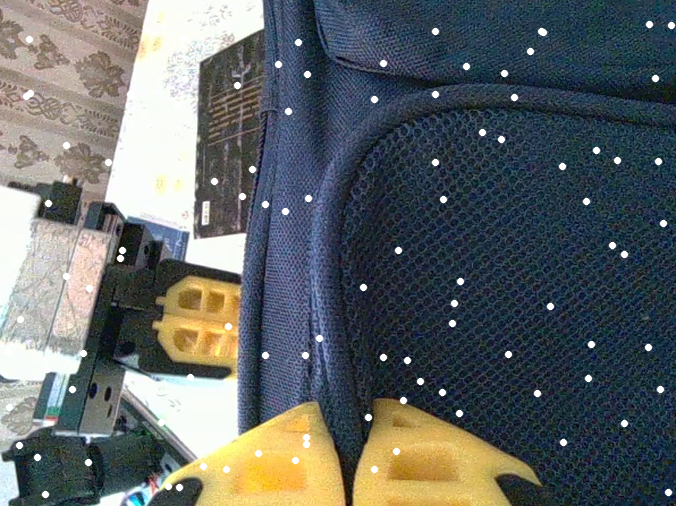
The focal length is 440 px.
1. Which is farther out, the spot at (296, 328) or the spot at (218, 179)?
spot at (218, 179)
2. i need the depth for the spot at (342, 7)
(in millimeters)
114
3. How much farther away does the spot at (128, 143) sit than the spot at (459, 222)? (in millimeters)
536
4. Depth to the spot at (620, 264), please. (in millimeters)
107
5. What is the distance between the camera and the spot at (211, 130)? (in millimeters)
486
